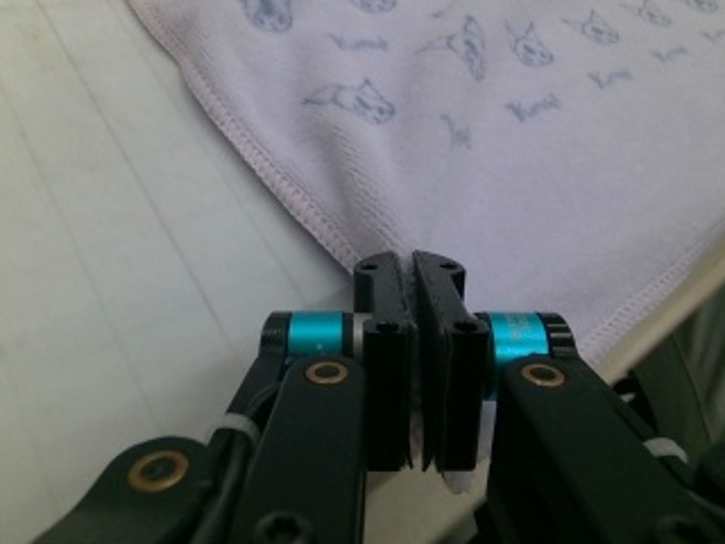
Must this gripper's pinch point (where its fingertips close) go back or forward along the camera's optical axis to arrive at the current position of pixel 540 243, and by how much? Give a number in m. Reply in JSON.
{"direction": "forward", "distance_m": 0.031}

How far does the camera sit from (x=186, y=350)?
4.18 inches

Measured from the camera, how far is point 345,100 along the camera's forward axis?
0.147 m

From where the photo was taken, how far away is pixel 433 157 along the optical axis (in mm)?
148

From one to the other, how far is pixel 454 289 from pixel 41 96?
12.5 cm

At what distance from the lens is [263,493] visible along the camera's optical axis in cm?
4.9

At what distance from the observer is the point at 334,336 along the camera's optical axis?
81mm

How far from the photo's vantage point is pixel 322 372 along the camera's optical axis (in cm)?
7.1

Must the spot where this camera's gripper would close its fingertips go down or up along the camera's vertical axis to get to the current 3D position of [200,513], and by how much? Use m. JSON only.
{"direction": "down", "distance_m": 0.018}

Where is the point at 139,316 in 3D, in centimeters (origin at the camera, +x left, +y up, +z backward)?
(4.9, -1.0, -10.8)

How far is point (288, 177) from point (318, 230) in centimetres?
1.8

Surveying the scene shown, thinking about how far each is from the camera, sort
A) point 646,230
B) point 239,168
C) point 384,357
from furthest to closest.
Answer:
1. point 646,230
2. point 239,168
3. point 384,357

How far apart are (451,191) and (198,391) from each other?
0.286 feet

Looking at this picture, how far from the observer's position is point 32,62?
5.49 inches

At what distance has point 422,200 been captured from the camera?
132 mm

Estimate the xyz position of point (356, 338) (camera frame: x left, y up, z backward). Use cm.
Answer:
(0.1, -1.1, -8.2)

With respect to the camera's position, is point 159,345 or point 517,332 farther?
point 159,345

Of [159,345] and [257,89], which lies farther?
[257,89]

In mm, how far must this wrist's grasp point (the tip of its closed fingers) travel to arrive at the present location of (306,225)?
29

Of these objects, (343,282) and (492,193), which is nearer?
(343,282)

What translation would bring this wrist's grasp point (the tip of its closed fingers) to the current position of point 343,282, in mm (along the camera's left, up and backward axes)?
(13, 5, -4)

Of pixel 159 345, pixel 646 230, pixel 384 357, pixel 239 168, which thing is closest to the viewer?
pixel 384 357

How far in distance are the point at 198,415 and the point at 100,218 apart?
5.5cm

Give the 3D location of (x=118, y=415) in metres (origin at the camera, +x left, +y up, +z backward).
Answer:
(0.048, -0.028, -0.096)

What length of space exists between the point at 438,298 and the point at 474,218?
6.2 centimetres

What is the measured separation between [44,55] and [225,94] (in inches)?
2.18

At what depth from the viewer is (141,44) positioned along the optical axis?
0.156 metres
